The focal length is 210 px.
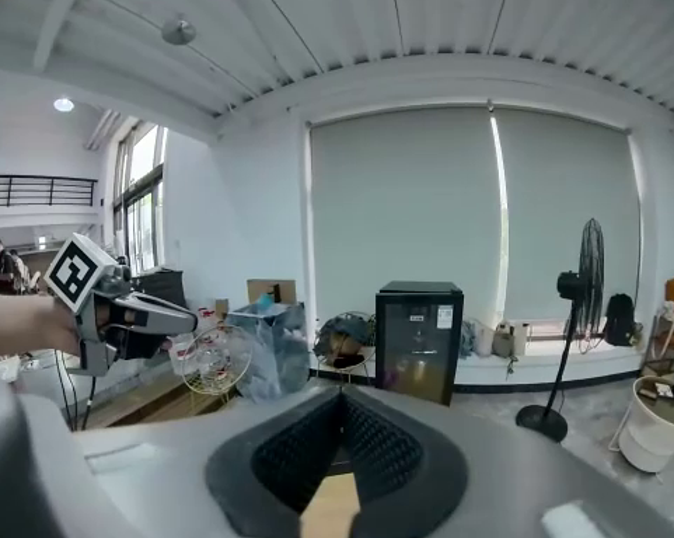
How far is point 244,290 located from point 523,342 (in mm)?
2639

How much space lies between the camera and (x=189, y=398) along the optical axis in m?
1.406

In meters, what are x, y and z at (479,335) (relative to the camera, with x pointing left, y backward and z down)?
(-1.155, -1.467, 0.526)

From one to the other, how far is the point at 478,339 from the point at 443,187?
128.2 cm

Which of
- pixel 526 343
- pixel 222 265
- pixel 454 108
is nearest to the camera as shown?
pixel 526 343

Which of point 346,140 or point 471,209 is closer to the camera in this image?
point 471,209

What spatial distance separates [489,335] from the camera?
4.613 feet

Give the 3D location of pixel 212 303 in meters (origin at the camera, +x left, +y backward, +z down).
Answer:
(1.476, -2.292, 0.391)

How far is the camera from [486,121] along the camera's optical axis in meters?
1.405

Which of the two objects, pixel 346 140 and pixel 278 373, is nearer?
pixel 278 373

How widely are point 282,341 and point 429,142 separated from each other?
6.663 ft

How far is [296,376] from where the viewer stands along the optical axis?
1723 mm

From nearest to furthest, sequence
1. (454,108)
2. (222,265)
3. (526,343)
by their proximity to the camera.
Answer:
(526,343) → (454,108) → (222,265)

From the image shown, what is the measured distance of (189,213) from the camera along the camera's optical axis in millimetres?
2363

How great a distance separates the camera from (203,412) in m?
1.315

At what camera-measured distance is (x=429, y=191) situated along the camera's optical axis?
1.628 meters

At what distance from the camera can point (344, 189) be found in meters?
1.849

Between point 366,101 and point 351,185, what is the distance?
0.777 meters

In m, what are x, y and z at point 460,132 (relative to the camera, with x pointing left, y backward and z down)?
(-1.033, -1.493, -1.177)

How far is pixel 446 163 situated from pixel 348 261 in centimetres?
119.3

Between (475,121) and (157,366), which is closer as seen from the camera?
(475,121)

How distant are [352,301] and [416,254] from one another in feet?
2.325

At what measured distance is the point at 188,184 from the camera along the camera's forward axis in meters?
2.338
